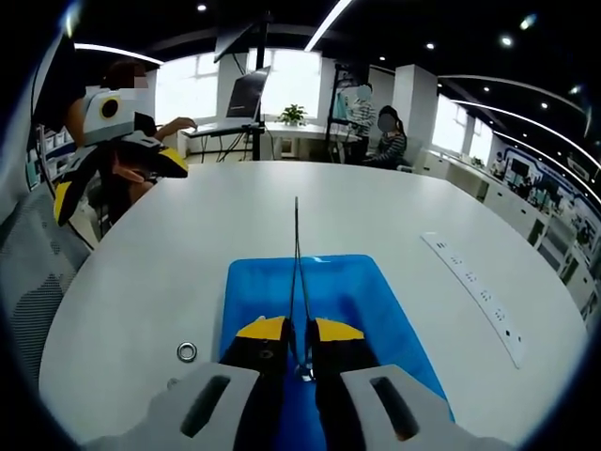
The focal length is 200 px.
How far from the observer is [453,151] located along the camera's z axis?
3.871m

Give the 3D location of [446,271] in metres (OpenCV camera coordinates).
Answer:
(0.214, 0.061, 0.231)

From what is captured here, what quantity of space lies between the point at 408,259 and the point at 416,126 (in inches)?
162.93

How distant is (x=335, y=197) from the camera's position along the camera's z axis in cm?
40.8

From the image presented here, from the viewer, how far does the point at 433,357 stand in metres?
0.126

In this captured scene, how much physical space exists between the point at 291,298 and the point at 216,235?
0.515 ft

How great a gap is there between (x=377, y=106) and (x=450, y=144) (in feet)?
7.356

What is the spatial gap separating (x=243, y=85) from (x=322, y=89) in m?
3.670

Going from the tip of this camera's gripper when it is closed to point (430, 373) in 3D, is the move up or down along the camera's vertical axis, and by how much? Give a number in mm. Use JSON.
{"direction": "down", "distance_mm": 25}

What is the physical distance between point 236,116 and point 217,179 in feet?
1.584

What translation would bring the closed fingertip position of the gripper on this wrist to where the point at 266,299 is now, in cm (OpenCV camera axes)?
(-3.5, 0.1, 4.2)

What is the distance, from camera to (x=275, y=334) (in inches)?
3.33

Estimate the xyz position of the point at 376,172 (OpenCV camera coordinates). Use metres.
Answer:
(0.264, -0.201, 0.646)

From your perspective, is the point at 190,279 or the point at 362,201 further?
the point at 362,201

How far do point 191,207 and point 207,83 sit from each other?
446.8cm

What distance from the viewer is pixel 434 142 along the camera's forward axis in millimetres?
3675

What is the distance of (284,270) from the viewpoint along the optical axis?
6.22 inches

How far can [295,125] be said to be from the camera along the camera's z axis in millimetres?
2703

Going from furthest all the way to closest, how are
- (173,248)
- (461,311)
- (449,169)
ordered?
(449,169)
(173,248)
(461,311)

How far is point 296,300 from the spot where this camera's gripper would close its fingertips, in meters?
0.052

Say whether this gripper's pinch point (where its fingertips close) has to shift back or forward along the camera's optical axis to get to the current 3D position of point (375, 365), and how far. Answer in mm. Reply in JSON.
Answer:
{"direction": "back", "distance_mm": 66}

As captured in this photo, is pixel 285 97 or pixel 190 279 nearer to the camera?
pixel 190 279

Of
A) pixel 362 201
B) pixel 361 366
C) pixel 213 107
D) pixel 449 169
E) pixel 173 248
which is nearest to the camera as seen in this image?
pixel 361 366

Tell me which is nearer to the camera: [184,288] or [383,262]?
[184,288]

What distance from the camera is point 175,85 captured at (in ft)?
9.244

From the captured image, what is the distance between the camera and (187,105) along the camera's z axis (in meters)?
3.168

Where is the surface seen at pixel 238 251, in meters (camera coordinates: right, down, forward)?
(-0.079, 0.027, 0.239)
